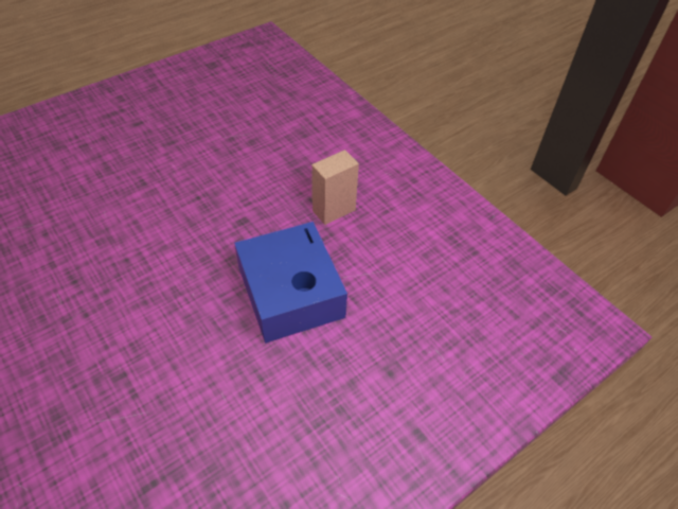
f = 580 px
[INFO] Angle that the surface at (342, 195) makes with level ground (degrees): 90
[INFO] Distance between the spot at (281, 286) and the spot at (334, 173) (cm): 18.0
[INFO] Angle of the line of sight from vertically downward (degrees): 38
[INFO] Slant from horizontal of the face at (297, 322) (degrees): 90
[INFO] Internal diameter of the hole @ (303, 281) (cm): 3.1
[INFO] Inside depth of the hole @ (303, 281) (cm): 3.8
